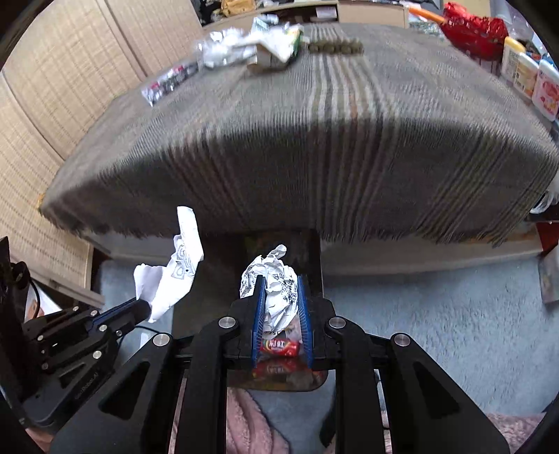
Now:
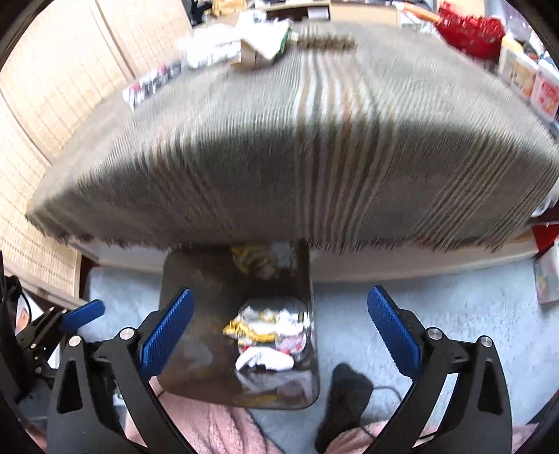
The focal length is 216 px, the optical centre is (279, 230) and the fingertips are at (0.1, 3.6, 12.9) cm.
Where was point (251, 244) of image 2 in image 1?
[265, 233]
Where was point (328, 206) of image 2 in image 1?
[338, 195]
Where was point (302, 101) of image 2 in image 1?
[316, 101]
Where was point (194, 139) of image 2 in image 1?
[219, 132]
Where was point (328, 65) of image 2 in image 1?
[337, 68]
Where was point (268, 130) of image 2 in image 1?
[286, 125]
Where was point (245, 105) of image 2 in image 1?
[265, 104]
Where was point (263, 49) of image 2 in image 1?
[278, 53]
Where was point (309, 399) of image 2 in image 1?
[316, 382]
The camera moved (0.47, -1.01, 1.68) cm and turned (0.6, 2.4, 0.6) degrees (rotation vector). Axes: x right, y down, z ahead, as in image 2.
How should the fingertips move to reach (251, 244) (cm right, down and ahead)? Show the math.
Same point in image 1: (265, 233)
Lens distortion: small
Without the rotation = (265, 233) rotated by (-0.6, -2.4, -0.6) degrees = (256, 235)
Disparity in y = 235 - 244 = -9 px, too small to triangulate
Depth by eye ≈ 25.2 cm
Right of the camera = (x - centre x) × depth / focal length = (251 - 279) × 25.2 / 216 = -3.3 cm
Down from the camera = (y - centre y) × depth / focal length = (244 - 230) × 25.2 / 216 = 1.6 cm
From the fingertips = (right, down, depth) - fingertips = (-3.3, 1.6, 25.2) - (0.1, 3.6, 12.9) = (-3.4, -2.0, 12.3) cm
Between the fingers? no
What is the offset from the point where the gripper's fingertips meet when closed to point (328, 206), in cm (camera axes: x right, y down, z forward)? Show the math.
Same point in image 1: (338, 195)
Lens distortion: small
Without the rotation = (338, 195) rotated by (-0.6, -2.4, -0.6) degrees = (328, 197)
Disparity in y = 197 - 206 = -9 px, too small to triangulate
Depth by eye ≈ 17.0 cm
Right of the camera = (x - centre x) × depth / focal length = (328 - 279) × 17.0 / 216 = 3.9 cm
Down from the camera = (y - centre y) × depth / focal length = (206 - 230) × 17.0 / 216 = -1.9 cm
From the fingertips = (right, down, depth) - fingertips = (3.9, -1.9, 17.0) - (0.1, 3.6, 12.9) = (3.8, -5.5, 4.1) cm
Between the fingers? no
